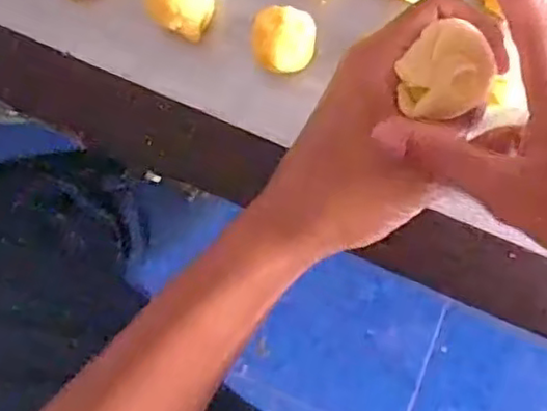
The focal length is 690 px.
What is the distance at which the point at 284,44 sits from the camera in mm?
332

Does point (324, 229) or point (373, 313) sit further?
point (373, 313)

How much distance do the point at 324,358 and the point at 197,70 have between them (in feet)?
2.52

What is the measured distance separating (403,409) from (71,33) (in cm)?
81.4

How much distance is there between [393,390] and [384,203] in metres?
0.82

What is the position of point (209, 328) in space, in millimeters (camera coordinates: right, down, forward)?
(-26, 51, 306)

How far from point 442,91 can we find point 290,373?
2.825 ft

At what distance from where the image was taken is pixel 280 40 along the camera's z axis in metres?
0.33

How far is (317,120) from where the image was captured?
0.934ft

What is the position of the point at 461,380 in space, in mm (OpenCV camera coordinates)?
(278, 254, 1024)

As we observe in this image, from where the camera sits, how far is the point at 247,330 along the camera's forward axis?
0.32 meters

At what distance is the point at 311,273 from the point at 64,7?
0.75 meters

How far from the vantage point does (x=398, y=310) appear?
104.4cm

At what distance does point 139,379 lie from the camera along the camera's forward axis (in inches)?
12.41

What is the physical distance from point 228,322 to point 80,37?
178 mm

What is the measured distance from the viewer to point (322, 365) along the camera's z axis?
1.06 meters

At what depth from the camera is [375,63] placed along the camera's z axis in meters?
0.27

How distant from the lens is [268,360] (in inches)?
42.23

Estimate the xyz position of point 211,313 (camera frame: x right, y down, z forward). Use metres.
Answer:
(-0.025, 0.044, 0.300)
